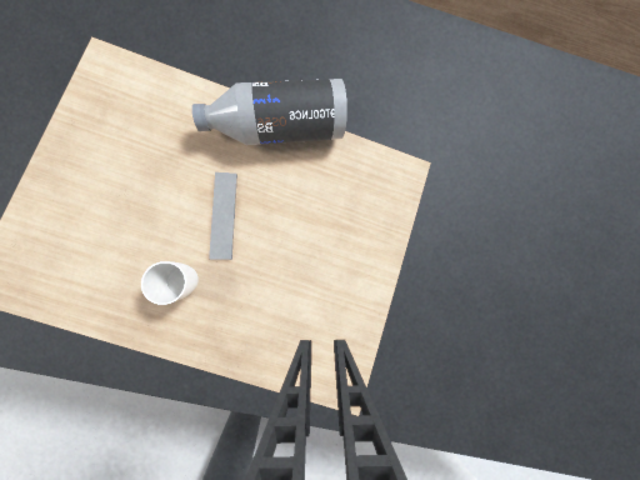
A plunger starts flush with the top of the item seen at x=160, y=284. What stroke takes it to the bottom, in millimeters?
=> 45
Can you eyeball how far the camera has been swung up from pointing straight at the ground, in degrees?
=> 8
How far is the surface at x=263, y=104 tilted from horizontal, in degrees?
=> 14
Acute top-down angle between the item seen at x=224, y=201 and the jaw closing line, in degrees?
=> 87
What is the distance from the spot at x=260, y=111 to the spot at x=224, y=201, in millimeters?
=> 118
